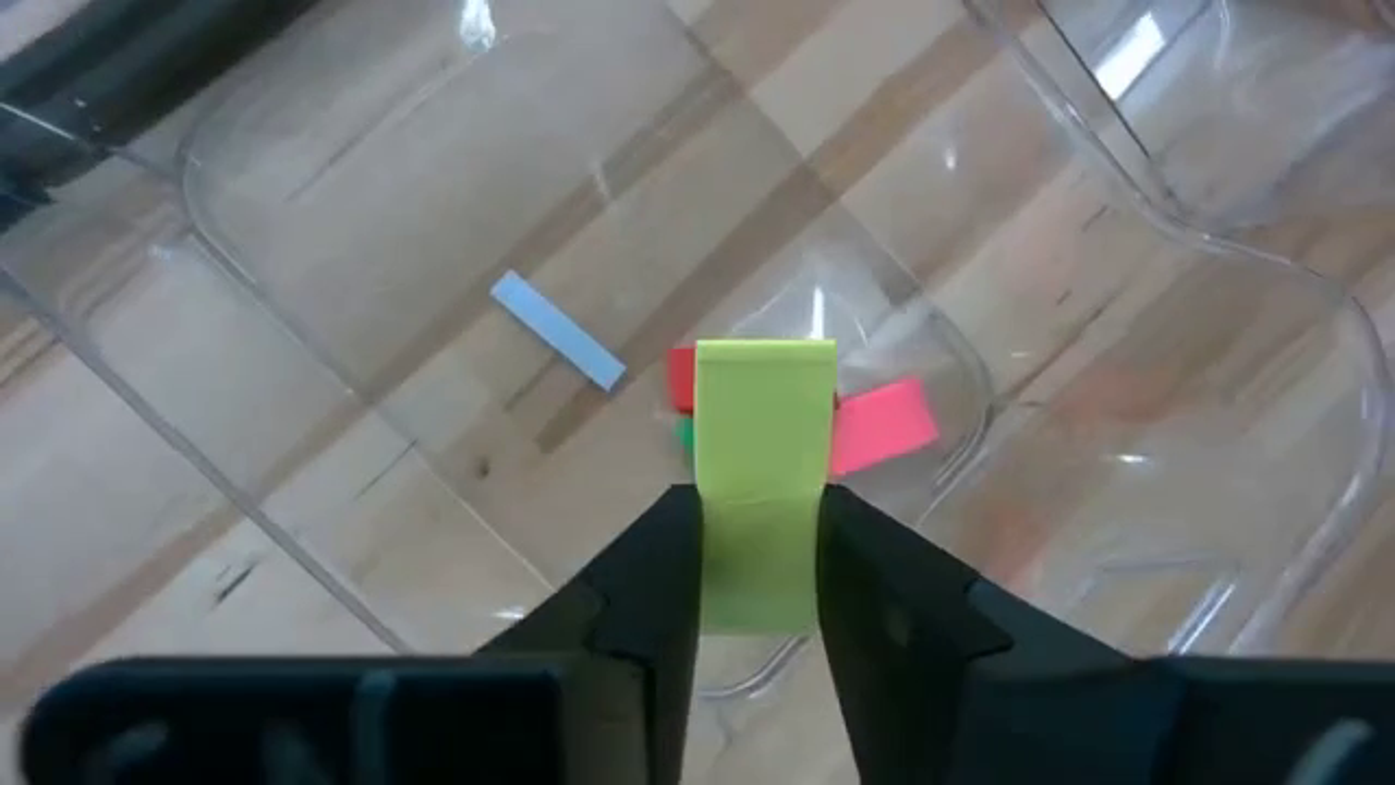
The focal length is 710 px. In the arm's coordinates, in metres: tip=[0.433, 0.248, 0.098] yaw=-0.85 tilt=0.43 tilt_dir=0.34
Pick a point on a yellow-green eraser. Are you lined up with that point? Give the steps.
Yellow-green eraser: pixel (761, 472)
Spot straight below the gripper: (768, 522)
Offset right in the picture: about -0.004 m
Offset up in the picture: about 0.009 m
Picture right, in the arm's axes = (cos(yaw), sin(yaw)) = (cos(-0.85), sin(-0.85)) = (0.660, -0.751)
Picture up, in the arm's axes = (-sin(yaw), cos(yaw)) = (0.751, 0.660)
Move = offset right * picture right + offset up * picture up = -0.004 * (0.660, -0.751) + 0.009 * (0.751, 0.660) = (0.004, 0.009) m
New position = tip + move = (0.433, 0.248) + (0.004, 0.009) = (0.437, 0.257) m
Distance to move = sqrt(0.004^2 + 0.009^2) = 0.010 m
Lined up (within 0.02 m)? 0.010 < 0.02, so yes
